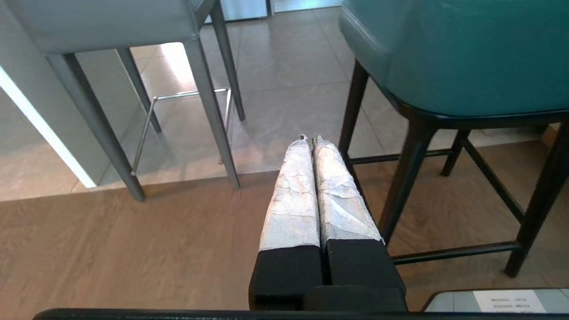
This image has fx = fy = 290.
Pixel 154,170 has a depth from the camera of 117 cm.
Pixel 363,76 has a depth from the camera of 68 cm.
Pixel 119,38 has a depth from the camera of 68 cm.
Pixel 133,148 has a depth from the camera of 130 cm.
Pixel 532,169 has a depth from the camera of 105 cm.
